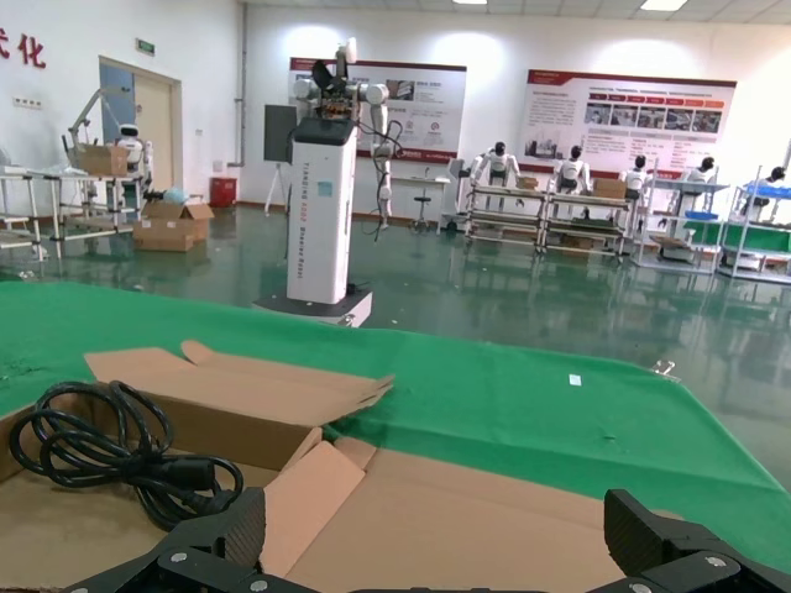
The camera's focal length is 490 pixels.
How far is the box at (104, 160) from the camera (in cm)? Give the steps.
Actual span ≈ 54.4 cm
Opposite edges: (69, 158), (127, 162)
Span in pixels = sqrt((127 - 69)^2 + (162 - 158)^2) = 58 px
Depth = focal length * actual span / span in pixels = 490 * 54.4 / 58 = 459.6 cm
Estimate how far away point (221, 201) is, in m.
6.87
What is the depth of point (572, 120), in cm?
612.8
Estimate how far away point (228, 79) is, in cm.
664.7
